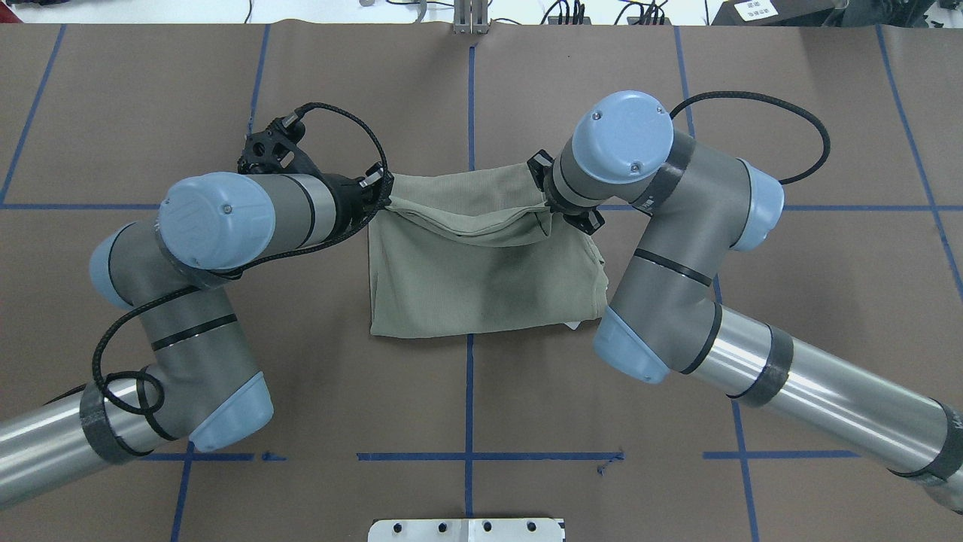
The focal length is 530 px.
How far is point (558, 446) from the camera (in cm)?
76.3
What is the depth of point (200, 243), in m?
0.41
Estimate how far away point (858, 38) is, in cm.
103.4
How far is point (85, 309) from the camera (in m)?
0.83
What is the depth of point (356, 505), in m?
0.73
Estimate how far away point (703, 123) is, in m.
0.97
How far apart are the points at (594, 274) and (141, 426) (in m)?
0.61
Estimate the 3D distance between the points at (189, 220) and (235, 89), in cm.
69.2
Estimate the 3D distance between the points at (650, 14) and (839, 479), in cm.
94.0
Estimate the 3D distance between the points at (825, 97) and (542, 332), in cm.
71.0
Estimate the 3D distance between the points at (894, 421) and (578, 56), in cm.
80.4
